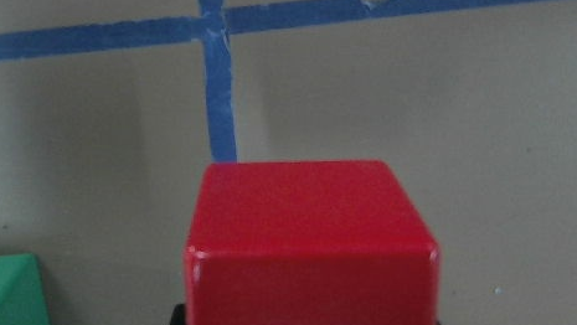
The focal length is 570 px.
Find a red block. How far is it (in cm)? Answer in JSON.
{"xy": [313, 256], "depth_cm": 11.6}
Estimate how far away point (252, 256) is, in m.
0.116
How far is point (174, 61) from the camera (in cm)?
21.4
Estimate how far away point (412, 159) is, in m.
0.230
